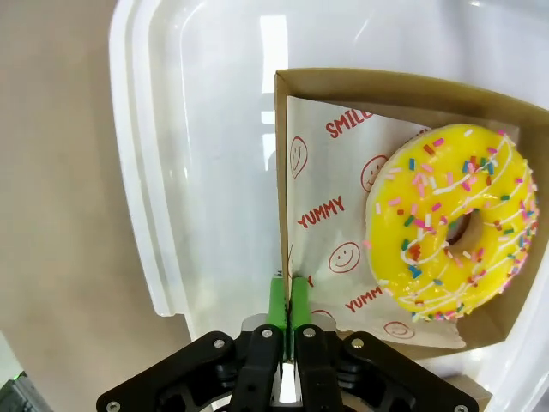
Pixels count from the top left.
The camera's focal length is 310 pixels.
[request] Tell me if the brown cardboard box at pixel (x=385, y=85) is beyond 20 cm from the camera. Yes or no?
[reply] no
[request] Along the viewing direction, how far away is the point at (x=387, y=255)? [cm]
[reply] about 12.9 cm
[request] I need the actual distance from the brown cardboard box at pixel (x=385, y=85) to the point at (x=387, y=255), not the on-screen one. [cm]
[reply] about 7.4 cm
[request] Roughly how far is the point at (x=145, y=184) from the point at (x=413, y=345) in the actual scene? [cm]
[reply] about 16.6 cm
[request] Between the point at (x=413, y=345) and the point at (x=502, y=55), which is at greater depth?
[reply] the point at (x=413, y=345)
